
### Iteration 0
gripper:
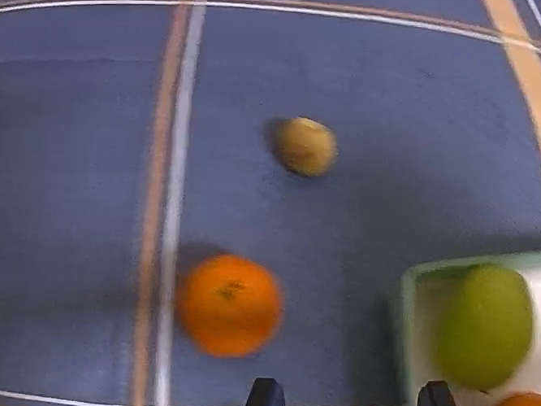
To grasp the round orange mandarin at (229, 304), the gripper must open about 3.8 cm.

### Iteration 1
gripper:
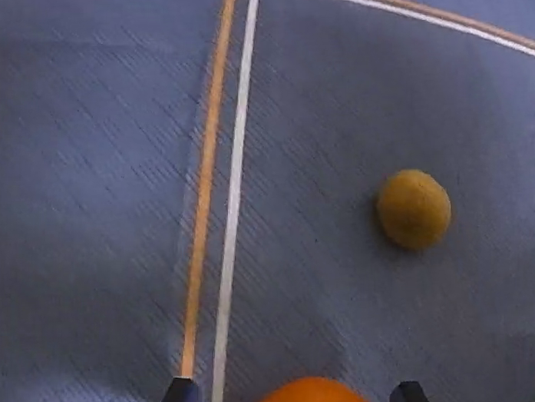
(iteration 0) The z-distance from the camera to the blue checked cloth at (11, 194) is 19.4 cm.
